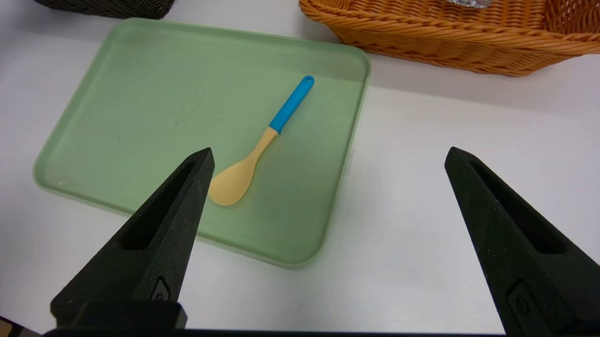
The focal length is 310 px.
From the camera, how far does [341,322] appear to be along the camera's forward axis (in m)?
0.283

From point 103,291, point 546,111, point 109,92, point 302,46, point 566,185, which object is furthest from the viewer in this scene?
point 109,92

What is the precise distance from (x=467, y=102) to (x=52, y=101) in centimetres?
55.1

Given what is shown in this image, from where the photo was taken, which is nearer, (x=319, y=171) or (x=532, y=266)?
(x=532, y=266)

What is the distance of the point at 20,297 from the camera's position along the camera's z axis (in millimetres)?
339

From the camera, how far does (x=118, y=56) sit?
43.8cm

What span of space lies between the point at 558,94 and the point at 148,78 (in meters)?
0.497

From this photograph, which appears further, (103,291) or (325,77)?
(325,77)

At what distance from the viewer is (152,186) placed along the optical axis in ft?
1.178

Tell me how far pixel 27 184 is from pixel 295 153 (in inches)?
13.88

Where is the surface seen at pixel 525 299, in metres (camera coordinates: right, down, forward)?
(0.053, 0.031, 0.072)

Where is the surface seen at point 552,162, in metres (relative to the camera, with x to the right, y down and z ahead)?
(0.251, -0.008, 0.302)

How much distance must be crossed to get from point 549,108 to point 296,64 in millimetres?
287

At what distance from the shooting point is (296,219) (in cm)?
32.0

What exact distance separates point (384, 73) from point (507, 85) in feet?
0.445

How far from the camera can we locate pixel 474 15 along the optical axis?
36.0 cm

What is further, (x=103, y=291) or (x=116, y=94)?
(x=116, y=94)

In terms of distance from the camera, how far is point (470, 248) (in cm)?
28.7

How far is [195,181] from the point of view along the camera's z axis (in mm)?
99

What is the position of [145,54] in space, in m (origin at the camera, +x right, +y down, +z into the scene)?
(-0.225, -0.166, 0.432)

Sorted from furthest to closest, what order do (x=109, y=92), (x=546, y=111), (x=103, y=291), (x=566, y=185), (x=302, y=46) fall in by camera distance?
(x=109, y=92) → (x=302, y=46) → (x=546, y=111) → (x=566, y=185) → (x=103, y=291)

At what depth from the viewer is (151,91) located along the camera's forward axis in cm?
40.7

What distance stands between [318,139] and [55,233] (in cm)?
33.3
